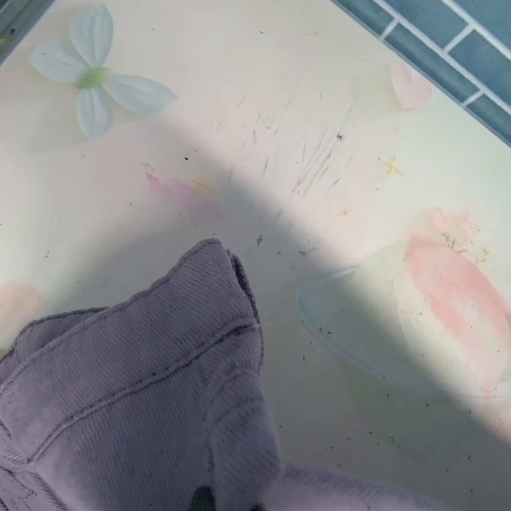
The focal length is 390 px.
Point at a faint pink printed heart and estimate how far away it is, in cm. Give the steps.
Location: (413, 89)
Opposite edges: (398, 62), (420, 103)
Apparent size = sqrt((420 - 398)^2 + (103 - 62)^2) = 47 px
True size ≈ 4.9 cm
Distance from the camera = focal length * true size / apparent size = 390 * 4.9 / 47 = 40.7 cm
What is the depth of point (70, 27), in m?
0.331
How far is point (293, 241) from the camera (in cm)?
34.9
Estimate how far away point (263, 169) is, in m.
0.354
